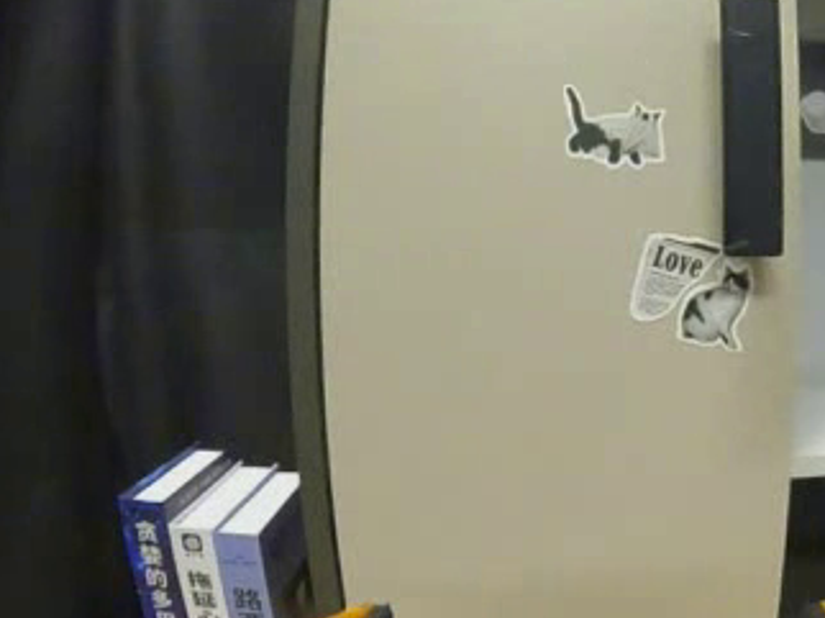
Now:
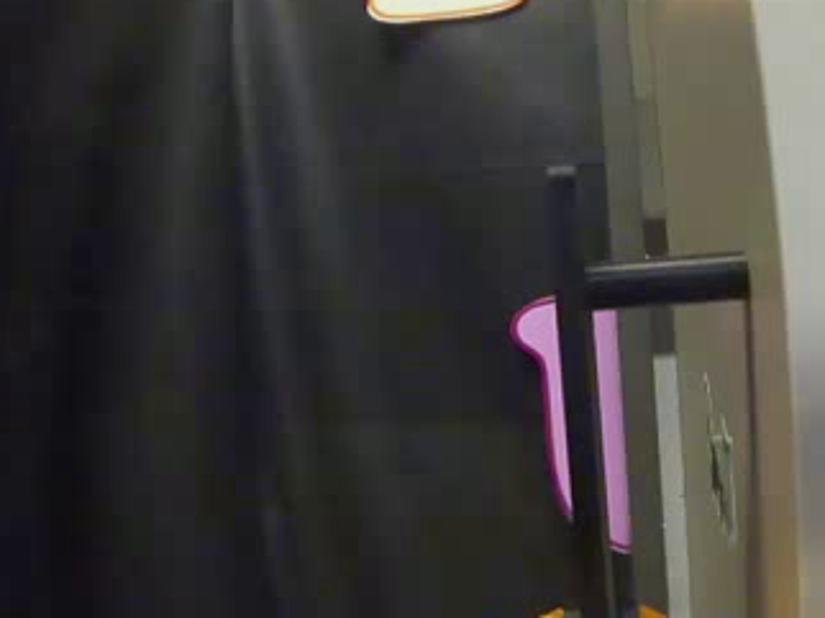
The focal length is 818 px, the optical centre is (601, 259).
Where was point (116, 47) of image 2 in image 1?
out of view
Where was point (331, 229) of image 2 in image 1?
[187, 54]
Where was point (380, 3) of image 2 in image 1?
out of view
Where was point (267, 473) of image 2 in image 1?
[110, 270]
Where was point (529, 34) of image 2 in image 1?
out of view
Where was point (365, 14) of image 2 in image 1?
out of view
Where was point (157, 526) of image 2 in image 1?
[1, 303]
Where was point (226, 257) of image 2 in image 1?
[93, 76]
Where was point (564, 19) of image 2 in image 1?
out of view
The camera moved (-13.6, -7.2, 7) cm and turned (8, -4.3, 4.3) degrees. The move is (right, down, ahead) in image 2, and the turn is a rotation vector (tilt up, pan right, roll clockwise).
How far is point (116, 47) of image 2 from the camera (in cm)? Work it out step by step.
Same point in image 1: out of view, so can't triangulate
Depth by eye ≈ 55.3 cm
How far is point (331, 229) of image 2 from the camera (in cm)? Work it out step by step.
Same point in image 1: (187, 54)
Lens distortion: too large to triangulate
Depth by eye ≈ 76.0 cm
